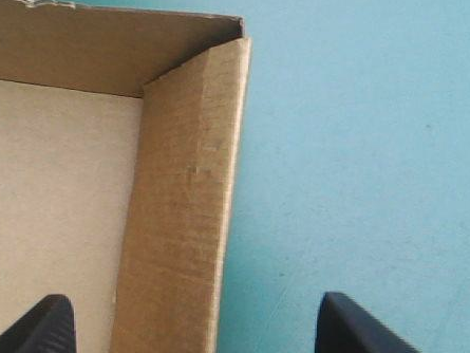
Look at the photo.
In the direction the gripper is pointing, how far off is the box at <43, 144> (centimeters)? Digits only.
18.6
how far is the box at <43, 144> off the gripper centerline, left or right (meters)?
left 0.082
